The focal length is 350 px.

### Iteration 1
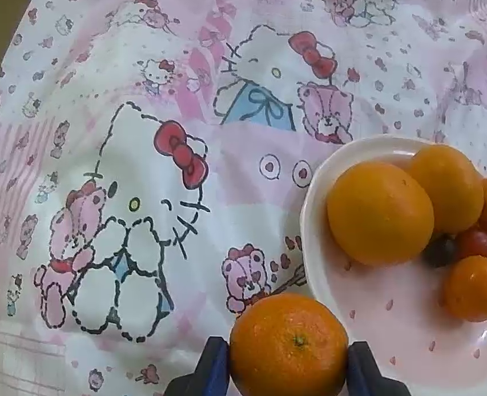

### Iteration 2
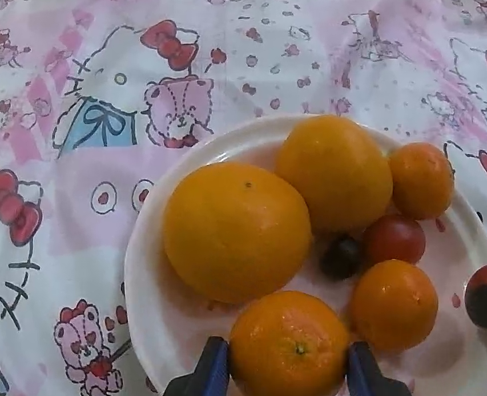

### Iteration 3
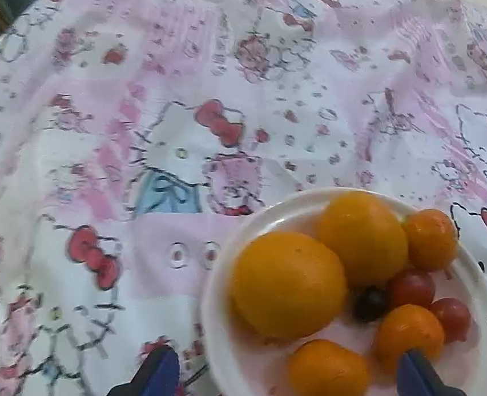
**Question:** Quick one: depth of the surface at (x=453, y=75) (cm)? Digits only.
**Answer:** 38.2

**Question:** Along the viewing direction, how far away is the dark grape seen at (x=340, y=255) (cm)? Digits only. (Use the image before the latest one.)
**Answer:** 16.9

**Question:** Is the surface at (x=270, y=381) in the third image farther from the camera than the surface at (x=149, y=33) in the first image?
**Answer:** no

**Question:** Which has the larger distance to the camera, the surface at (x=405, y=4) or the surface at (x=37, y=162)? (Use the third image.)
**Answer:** surface at (x=405, y=4)

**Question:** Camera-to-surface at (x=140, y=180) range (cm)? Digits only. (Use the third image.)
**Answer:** 26.0

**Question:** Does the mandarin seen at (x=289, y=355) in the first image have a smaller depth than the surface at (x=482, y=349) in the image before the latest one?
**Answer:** yes

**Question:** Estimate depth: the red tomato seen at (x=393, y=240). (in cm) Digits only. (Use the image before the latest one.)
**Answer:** 16.7

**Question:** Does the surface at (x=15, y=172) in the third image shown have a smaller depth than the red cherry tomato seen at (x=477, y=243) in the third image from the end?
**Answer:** no

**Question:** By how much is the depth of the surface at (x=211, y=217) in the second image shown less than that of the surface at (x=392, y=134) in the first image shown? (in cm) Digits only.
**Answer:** 10.7

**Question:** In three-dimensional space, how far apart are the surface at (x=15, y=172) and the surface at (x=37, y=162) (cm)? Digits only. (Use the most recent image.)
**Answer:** 3.0

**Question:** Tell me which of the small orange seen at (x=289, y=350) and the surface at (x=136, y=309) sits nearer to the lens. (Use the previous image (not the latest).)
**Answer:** small orange seen at (x=289, y=350)

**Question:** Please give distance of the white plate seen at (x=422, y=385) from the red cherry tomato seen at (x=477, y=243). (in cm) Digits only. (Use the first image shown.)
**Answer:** 11.1

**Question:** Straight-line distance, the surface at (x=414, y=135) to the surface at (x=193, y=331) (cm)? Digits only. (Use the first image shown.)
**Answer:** 21.7

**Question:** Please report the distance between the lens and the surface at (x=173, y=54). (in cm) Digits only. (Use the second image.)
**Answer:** 23.5

